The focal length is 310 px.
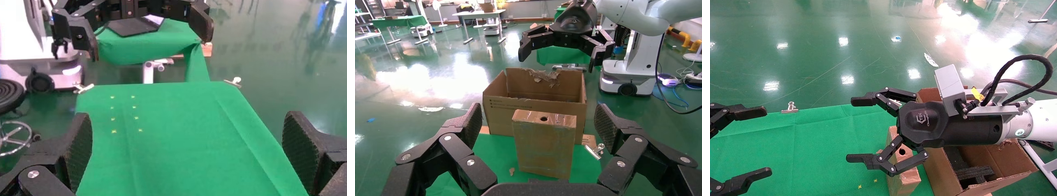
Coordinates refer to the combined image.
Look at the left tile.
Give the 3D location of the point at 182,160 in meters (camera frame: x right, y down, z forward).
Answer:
(0.022, 0.157, 0.760)

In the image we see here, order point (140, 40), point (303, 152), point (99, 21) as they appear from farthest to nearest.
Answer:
point (140, 40) → point (99, 21) → point (303, 152)

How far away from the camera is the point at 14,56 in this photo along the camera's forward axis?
1977mm

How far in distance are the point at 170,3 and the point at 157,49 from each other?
124.1cm

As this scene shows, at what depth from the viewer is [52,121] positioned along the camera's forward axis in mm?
1782

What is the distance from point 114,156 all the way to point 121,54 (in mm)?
833

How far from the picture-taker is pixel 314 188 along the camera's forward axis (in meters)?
0.121

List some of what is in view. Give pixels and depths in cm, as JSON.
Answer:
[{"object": "green cloth table", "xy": [185, 142], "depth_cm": 82.0}]

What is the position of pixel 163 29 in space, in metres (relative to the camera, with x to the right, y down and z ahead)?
(-0.053, -0.364, 1.630)

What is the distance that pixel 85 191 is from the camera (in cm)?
67.4

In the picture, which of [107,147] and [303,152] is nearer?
[303,152]

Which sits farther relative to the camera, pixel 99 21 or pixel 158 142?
pixel 158 142

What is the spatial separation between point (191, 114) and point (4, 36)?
5.073 ft

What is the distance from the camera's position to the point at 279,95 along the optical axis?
6.911ft

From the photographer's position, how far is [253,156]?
2.533 feet

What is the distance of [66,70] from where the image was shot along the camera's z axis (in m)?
2.087

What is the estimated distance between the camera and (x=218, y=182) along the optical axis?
697 millimetres

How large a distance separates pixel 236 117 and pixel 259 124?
72 mm
